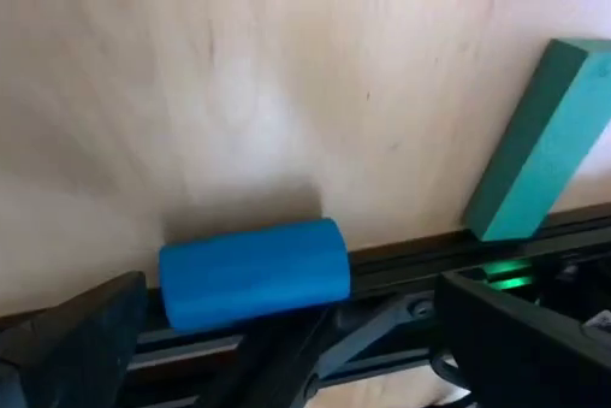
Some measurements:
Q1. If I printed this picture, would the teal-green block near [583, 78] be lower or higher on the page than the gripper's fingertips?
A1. Higher.

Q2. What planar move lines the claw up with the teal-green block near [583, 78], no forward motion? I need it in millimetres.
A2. Right: 85 mm, up: 54 mm.

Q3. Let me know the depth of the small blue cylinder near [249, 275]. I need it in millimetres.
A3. Approx. 125 mm.

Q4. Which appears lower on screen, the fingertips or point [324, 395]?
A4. Point [324, 395].

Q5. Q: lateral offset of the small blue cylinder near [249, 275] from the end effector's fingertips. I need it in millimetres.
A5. Left: 12 mm.

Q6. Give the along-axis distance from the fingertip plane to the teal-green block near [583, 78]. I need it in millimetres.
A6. Approx. 23 mm.

